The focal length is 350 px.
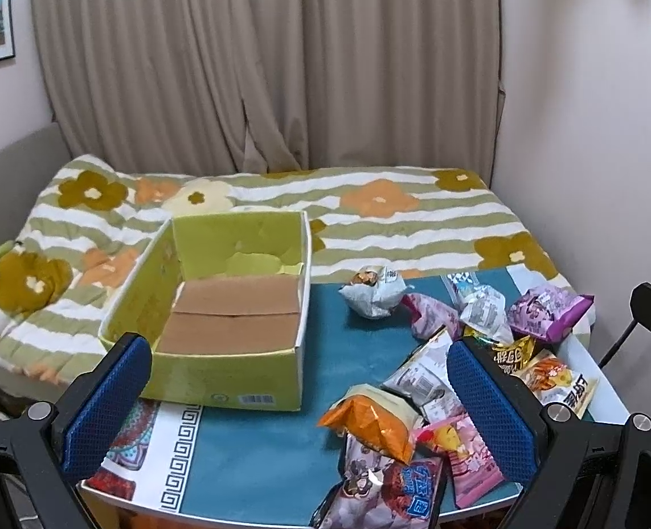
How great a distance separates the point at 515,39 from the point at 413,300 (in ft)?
4.238

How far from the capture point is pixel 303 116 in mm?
1408

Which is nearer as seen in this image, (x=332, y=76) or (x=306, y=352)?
(x=306, y=352)

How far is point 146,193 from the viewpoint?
1365 millimetres

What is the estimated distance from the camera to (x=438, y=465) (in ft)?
1.099

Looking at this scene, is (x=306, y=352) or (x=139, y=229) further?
(x=139, y=229)

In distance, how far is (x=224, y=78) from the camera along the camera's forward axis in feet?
4.137

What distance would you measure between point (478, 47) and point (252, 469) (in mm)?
1632

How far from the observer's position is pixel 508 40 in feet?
3.728

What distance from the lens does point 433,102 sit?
1.409 meters

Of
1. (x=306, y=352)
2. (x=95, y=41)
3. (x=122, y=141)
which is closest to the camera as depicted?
(x=306, y=352)

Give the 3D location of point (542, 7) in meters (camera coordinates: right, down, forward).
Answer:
(0.808, -0.891, 0.814)

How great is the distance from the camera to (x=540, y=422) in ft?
0.242

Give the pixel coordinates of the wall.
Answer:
(614, 32)

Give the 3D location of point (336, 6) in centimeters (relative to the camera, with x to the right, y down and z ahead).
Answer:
(6.4, -100.9, 110.9)

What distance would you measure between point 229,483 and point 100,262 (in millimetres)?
986

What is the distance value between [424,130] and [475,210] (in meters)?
0.495

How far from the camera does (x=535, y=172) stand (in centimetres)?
120.0
